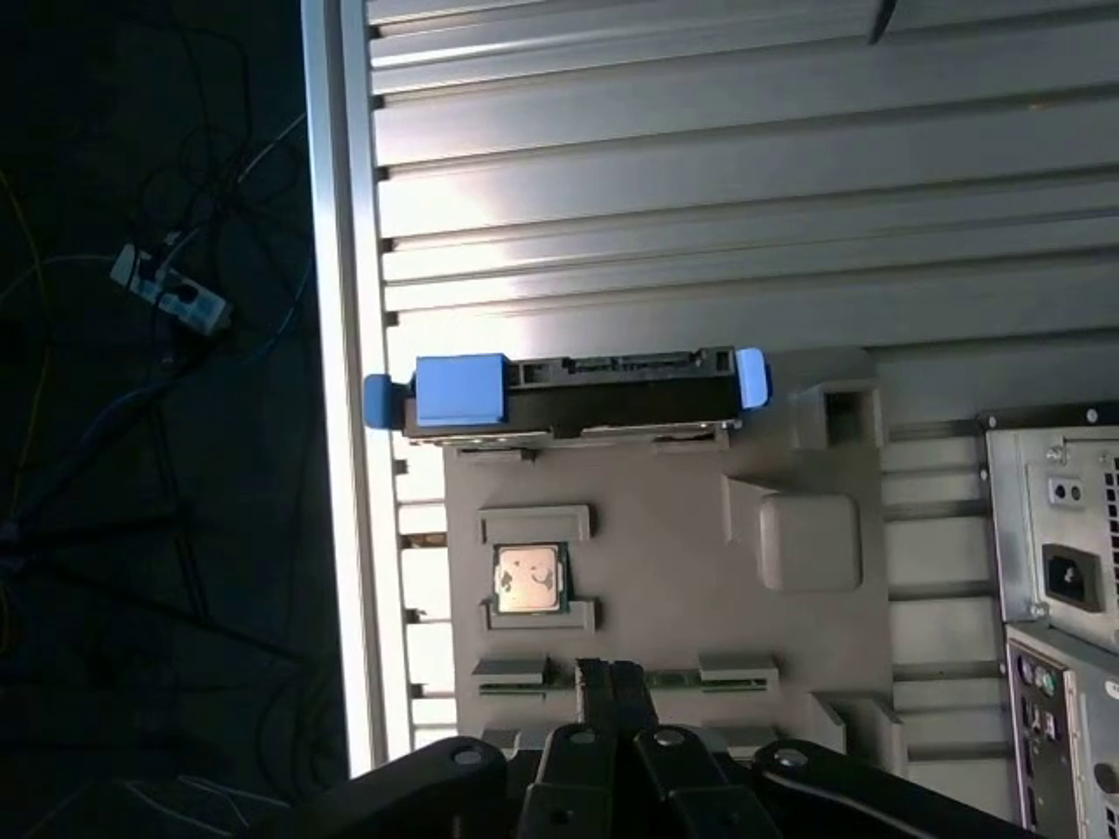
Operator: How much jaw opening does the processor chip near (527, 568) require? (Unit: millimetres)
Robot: 35 millimetres
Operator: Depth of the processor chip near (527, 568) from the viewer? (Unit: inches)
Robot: 13.6 inches
